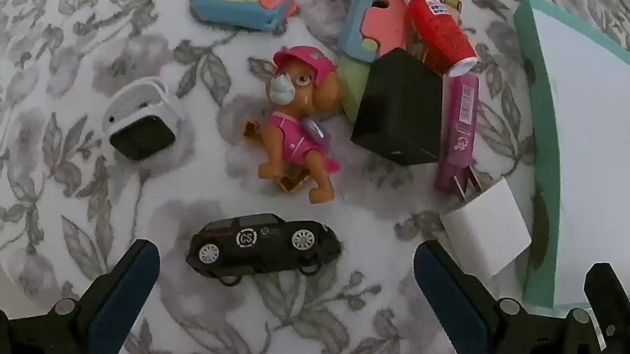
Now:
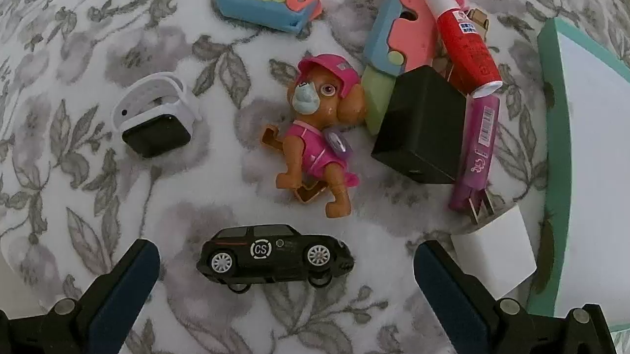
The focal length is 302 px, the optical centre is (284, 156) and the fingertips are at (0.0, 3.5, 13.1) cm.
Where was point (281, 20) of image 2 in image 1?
[257, 19]
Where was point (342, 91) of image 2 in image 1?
[317, 79]
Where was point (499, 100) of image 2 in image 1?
[478, 79]
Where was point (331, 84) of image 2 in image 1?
[305, 74]
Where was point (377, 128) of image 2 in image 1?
[355, 114]
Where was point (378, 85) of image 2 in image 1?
[353, 73]
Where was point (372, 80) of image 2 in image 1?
[347, 68]
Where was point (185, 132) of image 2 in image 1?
[170, 132]
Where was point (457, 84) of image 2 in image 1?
[432, 65]
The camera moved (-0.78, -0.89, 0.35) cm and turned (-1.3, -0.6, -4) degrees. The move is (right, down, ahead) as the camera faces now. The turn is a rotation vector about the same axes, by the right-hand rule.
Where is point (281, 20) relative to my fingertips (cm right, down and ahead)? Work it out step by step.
In image 1: (257, 19)
Lens distortion: too large to triangulate
Estimated depth: about 18.2 cm
Right of the camera: about -0.2 cm
Down from the camera: about -8.8 cm
From the fingertips = (right, down, depth) - fingertips = (-0.2, -8.8, 18.2) - (0.0, 3.5, 13.1) = (-0.2, -12.3, 5.1) cm
Between the fingers? no
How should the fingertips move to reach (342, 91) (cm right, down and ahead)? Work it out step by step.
In image 1: (317, 79)
Lens distortion: small
With the camera's turn undone = (317, 79) rotated by (1.3, 0.6, 4) degrees = (326, 74)
Parallax in y = 74 - 91 = -17 px
Pixels from centre = 74 - 156 = -82 px
Depth = (focal length * move down - pixels from centre * move ahead) / parallax = (302 * (-0.89) - (-82) * 0.35) / (-17) = (-268.78 - (-28.7)) / (-17) = -240.08 / (-17) = 14.1 cm
Right of the camera = (x - centre x) * depth / focal length = (342 - 284) * 14.1 / 302 = 2.7 cm
Down from the camera = (y - centre y) * depth / focal length = (91 - 156) * 14.1 / 302 = -3.0 cm
From the fingertips = (right, down, depth) - fingertips = (2.7, -3.0, 14.1) - (0.0, 3.5, 13.1) = (2.7, -6.5, 1.0) cm
Between the fingers? no
